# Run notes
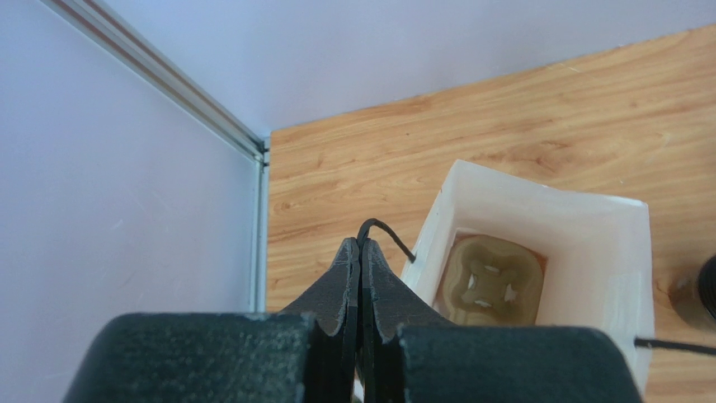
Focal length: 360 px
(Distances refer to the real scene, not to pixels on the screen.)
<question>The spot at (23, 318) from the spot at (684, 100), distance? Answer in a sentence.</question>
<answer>Between the spot at (23, 318) and the spot at (684, 100), the distance is 76.6 centimeters.</answer>
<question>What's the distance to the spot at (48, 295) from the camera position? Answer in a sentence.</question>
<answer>Seen from the camera, the spot at (48, 295) lies at a depth of 33.2 centimeters.</answer>
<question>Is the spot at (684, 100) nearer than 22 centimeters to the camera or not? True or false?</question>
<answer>false</answer>
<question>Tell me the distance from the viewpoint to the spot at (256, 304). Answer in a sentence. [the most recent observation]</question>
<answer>The distance between the camera and the spot at (256, 304) comes out to 57.2 centimeters.</answer>
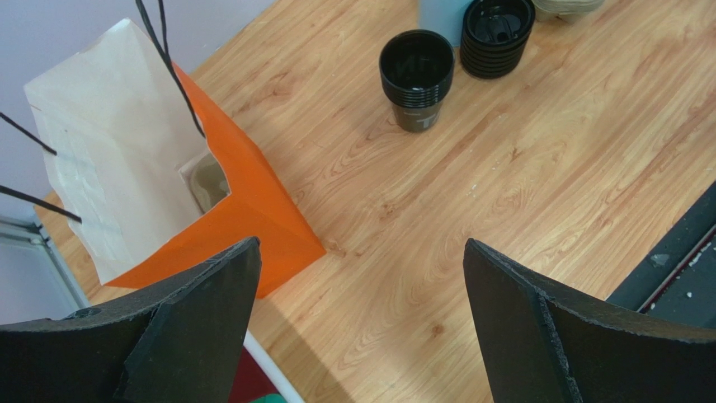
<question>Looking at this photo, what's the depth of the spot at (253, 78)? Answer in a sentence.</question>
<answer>The estimated depth of the spot at (253, 78) from the camera is 61.3 centimeters.</answer>
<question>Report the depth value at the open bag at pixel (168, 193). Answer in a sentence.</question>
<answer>The camera is separated from the open bag at pixel (168, 193) by 44.8 centimeters.</answer>
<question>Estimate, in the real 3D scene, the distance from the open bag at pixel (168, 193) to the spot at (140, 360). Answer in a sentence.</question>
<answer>The distance from the open bag at pixel (168, 193) to the spot at (140, 360) is 43.0 centimeters.</answer>
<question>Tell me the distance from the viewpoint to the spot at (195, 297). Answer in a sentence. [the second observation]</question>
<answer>Measured from the camera, the spot at (195, 297) is 9.2 centimeters away.</answer>
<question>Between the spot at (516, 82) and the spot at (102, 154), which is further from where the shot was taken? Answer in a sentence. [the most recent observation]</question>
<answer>When the spot at (102, 154) and the spot at (516, 82) are compared by camera distance, the farther is the spot at (516, 82).</answer>
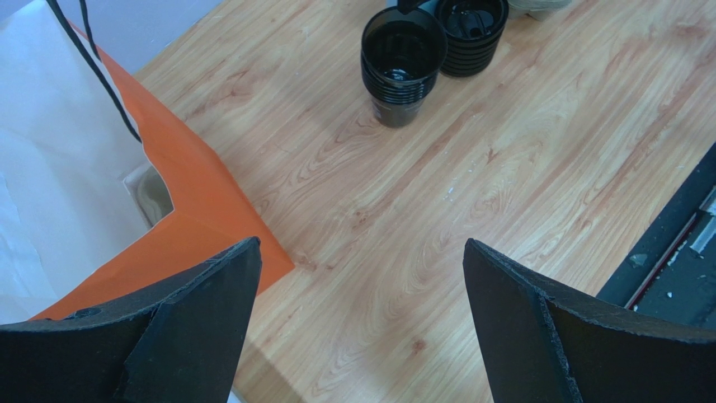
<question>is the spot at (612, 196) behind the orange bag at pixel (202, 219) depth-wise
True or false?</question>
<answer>true</answer>
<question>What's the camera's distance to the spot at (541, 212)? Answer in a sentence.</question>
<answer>The camera sees the spot at (541, 212) at a depth of 46.2 centimeters.</answer>
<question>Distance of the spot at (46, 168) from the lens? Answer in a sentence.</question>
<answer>The distance from the camera to the spot at (46, 168) is 33.3 centimeters.</answer>
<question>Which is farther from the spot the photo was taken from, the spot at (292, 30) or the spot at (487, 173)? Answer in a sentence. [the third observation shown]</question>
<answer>Comparing the spot at (292, 30) with the spot at (487, 173), the object at greater depth is the spot at (292, 30).</answer>
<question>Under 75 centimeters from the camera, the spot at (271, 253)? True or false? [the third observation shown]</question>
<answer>true</answer>
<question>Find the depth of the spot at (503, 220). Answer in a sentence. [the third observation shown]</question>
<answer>The camera sees the spot at (503, 220) at a depth of 46.3 centimeters.</answer>
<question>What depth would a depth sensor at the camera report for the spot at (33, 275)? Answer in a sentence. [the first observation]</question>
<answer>Along the camera's viewing axis, the spot at (33, 275) is 32.3 centimeters out.</answer>
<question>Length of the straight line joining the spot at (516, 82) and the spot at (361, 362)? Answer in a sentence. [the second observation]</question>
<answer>A string stretched from the spot at (516, 82) to the spot at (361, 362) would measure 45.7 centimeters.</answer>
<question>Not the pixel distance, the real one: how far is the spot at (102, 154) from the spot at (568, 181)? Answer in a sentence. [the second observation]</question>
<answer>distance from the spot at (102, 154) to the spot at (568, 181) is roughly 55.7 centimeters</answer>
